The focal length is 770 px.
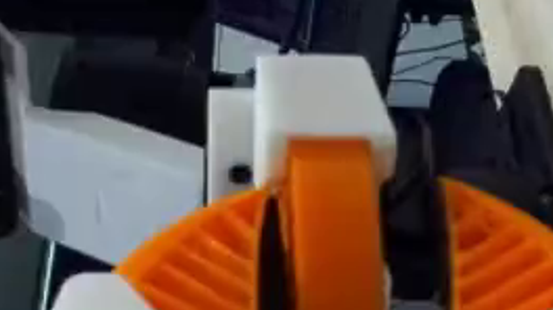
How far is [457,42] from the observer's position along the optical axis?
2681 mm

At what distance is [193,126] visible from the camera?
1.059ft

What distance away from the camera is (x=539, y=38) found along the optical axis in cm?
46.2

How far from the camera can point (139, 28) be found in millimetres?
3272

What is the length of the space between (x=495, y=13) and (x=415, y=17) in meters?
0.601

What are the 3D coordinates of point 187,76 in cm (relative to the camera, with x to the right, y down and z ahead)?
(-3.7, -3.3, 33.0)

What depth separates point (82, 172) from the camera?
0.300 m

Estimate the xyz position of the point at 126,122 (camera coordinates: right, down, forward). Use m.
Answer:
(-0.061, -0.013, 0.321)

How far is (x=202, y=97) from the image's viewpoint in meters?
0.326

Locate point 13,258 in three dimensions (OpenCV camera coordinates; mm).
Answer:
(-1167, 464, 3534)

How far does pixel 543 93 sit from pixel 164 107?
0.237 m

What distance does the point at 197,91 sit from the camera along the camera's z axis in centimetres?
32.7

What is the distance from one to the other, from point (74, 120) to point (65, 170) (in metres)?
0.020

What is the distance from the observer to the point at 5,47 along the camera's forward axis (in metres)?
0.302

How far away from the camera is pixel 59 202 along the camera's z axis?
31.0cm
